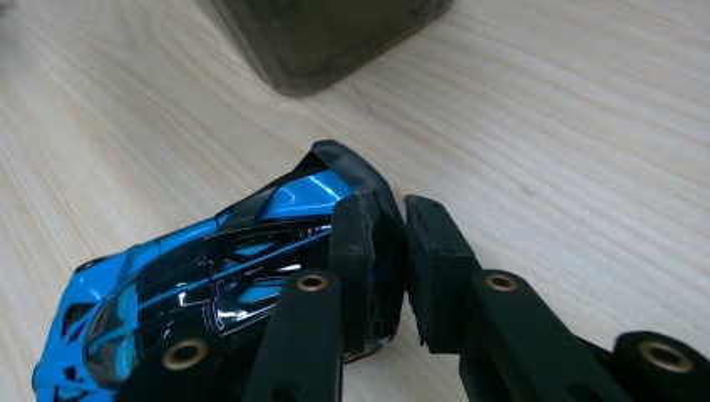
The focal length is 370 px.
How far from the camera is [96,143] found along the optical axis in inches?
8.24

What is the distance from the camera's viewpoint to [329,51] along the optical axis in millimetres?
177

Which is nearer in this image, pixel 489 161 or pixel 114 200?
pixel 489 161

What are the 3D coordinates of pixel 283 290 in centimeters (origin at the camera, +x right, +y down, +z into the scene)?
(-1.3, 1.7, 6.8)

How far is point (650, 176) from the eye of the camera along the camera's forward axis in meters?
0.146

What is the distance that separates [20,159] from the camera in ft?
0.701

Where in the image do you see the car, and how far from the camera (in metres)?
[208, 285], 0.097 metres

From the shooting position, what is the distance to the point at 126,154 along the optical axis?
0.660 feet

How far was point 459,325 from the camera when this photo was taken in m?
0.075

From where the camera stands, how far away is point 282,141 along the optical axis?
0.611 feet

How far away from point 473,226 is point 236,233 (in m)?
0.093

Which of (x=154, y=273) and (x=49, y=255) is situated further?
(x=49, y=255)

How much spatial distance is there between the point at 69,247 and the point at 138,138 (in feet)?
0.219

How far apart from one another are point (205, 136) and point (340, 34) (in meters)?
0.090

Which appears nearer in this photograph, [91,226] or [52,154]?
[91,226]

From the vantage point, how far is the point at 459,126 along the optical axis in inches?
6.77

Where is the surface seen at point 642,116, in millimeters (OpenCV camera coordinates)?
(126, -37, 158)

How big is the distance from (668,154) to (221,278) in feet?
0.582
